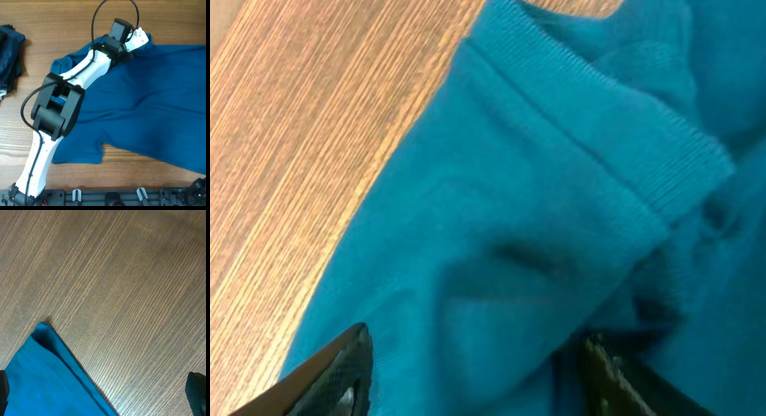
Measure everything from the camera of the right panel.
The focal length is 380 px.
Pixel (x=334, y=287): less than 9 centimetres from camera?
No

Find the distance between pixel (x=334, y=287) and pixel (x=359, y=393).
5.2 centimetres

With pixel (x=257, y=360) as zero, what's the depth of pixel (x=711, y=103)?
-5.2 centimetres

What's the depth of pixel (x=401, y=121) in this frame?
15.0 centimetres

